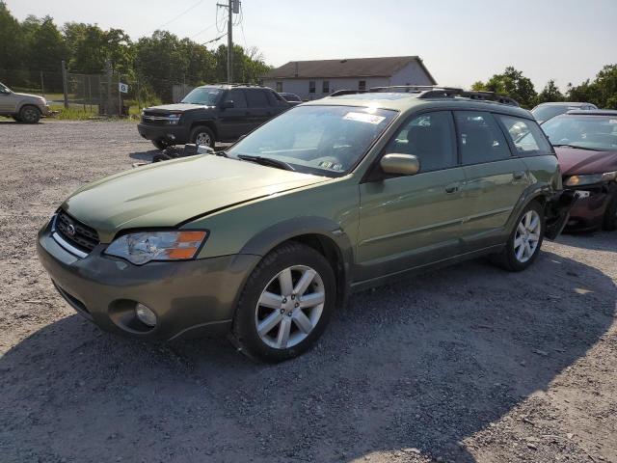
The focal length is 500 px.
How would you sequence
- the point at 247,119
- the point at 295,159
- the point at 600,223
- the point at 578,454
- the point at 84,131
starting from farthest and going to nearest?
the point at 84,131 → the point at 247,119 → the point at 600,223 → the point at 295,159 → the point at 578,454

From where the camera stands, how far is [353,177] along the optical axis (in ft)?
11.4

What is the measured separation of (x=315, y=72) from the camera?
5547 centimetres

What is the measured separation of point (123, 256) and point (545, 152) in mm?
4424

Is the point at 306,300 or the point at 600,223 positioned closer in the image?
the point at 306,300

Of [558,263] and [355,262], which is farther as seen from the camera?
[558,263]

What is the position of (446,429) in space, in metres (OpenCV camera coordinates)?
(0.74, 1.06, 2.69)

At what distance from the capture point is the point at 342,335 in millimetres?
3654

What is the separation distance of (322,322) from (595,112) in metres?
7.15

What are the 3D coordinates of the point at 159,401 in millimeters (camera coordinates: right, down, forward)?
(-828, 946, 2797)

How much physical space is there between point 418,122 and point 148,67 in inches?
2948

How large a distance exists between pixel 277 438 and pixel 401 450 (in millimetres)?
629

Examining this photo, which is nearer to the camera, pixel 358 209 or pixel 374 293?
pixel 358 209

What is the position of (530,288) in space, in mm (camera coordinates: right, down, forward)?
(2094, 541, 4738)

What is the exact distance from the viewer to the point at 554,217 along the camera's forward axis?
18.7ft

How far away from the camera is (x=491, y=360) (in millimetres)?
3404

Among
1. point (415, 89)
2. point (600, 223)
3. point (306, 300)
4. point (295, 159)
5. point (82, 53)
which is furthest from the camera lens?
point (82, 53)

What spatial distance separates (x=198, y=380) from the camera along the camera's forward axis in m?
3.01

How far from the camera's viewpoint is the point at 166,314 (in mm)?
2713

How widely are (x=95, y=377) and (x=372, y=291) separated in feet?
7.74

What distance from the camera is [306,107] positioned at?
4602mm

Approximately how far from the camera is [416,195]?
3809 millimetres

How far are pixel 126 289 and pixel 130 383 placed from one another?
657 mm
